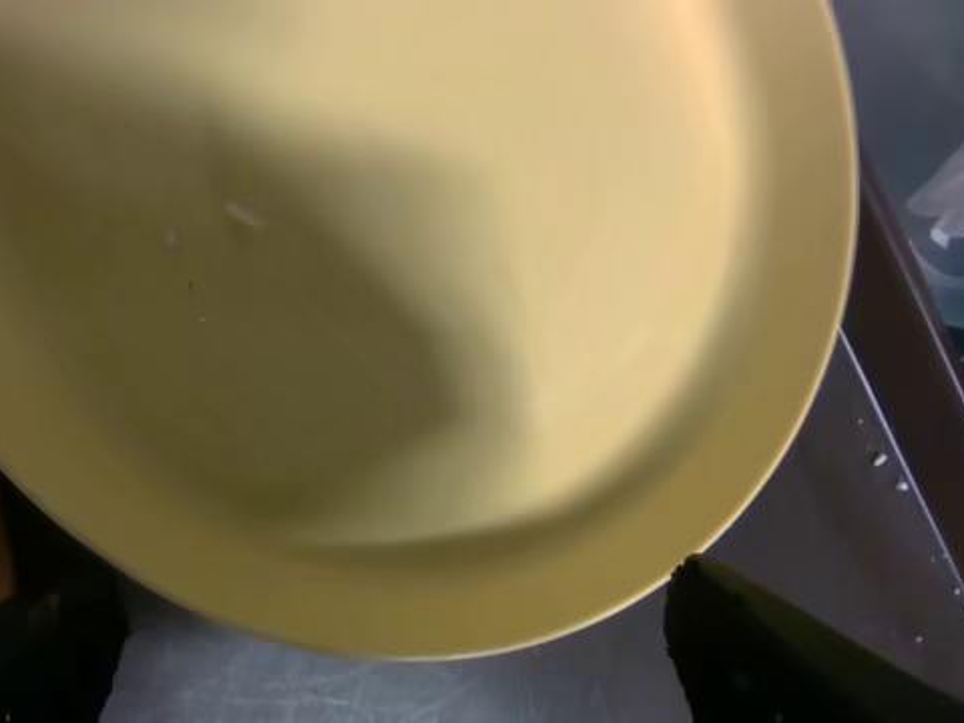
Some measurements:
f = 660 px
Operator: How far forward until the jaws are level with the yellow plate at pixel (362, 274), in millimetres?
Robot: 50 mm
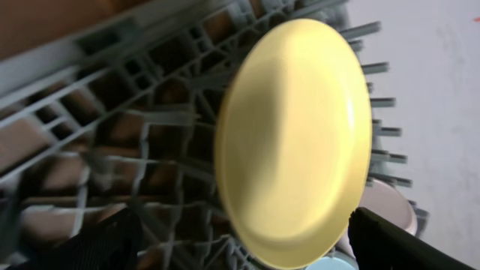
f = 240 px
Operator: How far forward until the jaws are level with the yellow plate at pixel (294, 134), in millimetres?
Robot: 113 mm
